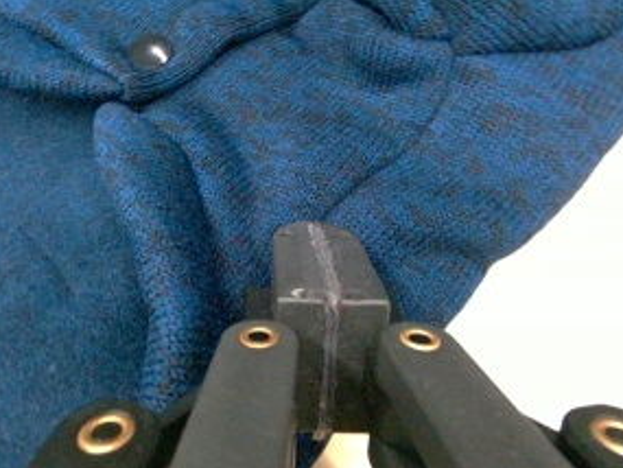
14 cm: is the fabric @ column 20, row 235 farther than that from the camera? No
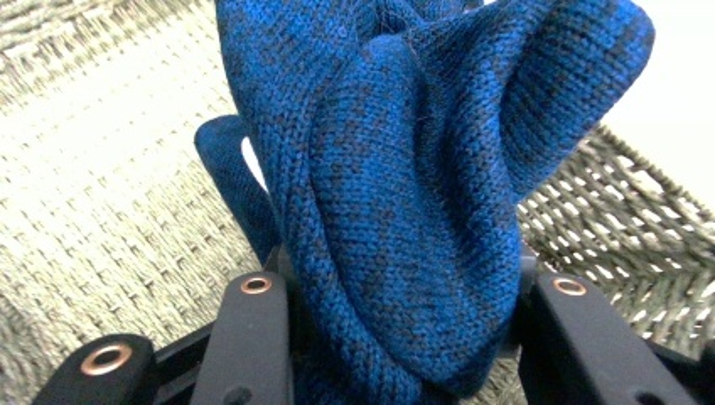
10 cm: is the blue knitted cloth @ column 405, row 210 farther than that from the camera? No
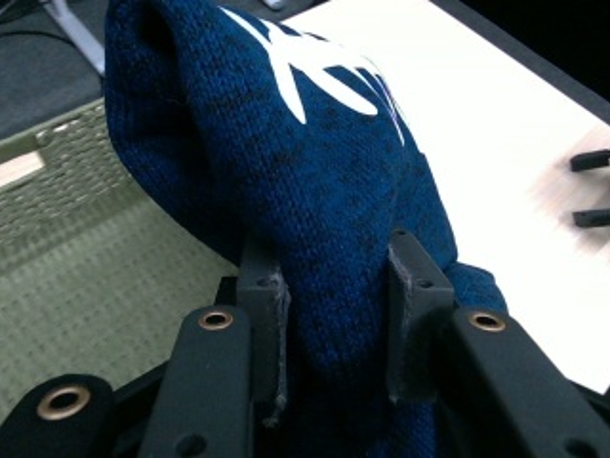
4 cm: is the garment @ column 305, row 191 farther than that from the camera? Yes
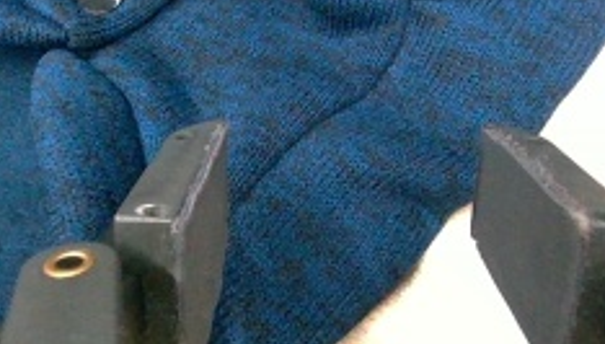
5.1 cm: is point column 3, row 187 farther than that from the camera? Yes
